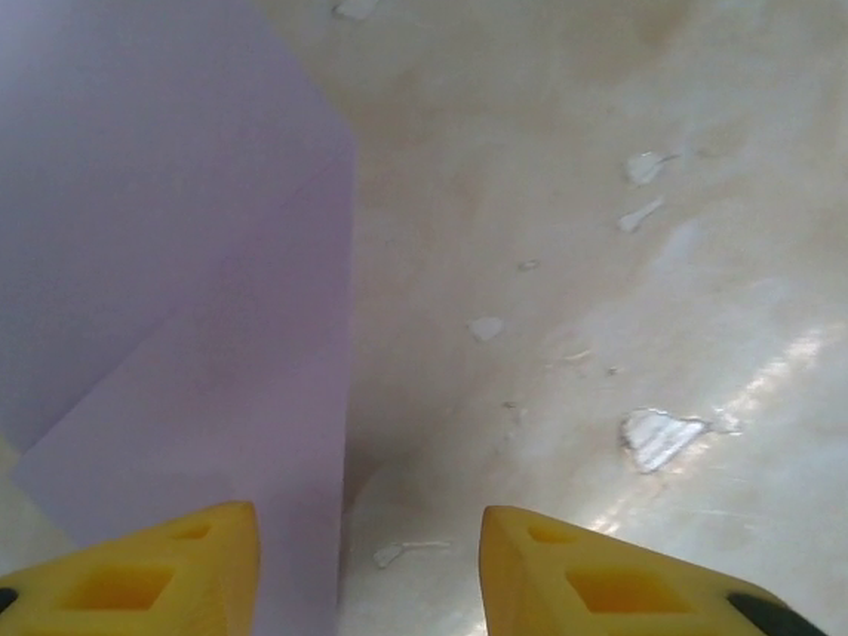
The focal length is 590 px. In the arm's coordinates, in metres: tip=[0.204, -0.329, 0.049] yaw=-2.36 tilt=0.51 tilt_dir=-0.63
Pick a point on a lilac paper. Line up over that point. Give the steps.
Lilac paper: at (108, 119)
Spot straight below the gripper: (382, 482)
Error right in the picture: about -0.065 m
Error up in the picture: about 0.083 m
Picture right, in the arm's axes = (cos(yaw), sin(yaw)) = (cos(-2.36), sin(-2.36)) = (-0.710, -0.704)
Picture up, in the arm's axes = (-sin(yaw), cos(yaw)) = (0.704, -0.710)
Move = error right * picture right + error up * picture up = -0.065 * (-0.710, -0.704) + 0.083 * (0.704, -0.710) = (0.105, -0.013) m
Goal = tip + move = (0.204, -0.329) + (0.105, -0.013) = (0.309, -0.342) m
Distance to move = sqrt(0.105^2 + (-0.013)^2) = 0.106 m
Lined up already (within 0.02 m)? 0.106 >= 0.02, so no
